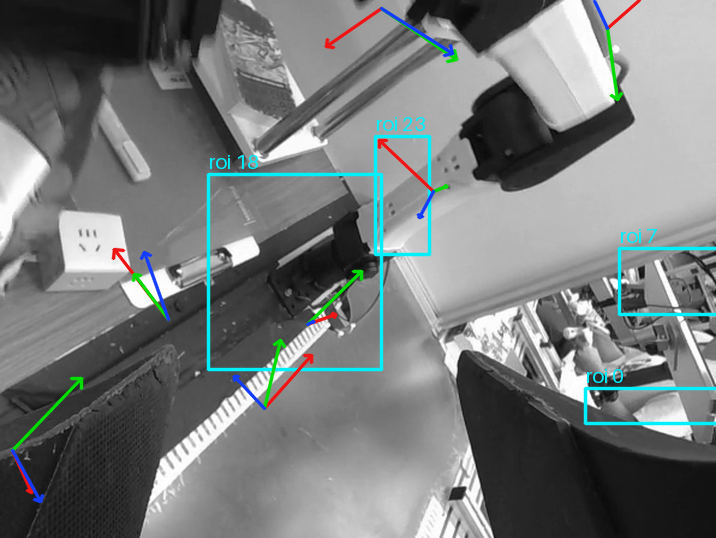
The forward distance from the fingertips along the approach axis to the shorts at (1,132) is 0.09 m.
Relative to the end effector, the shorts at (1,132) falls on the left.
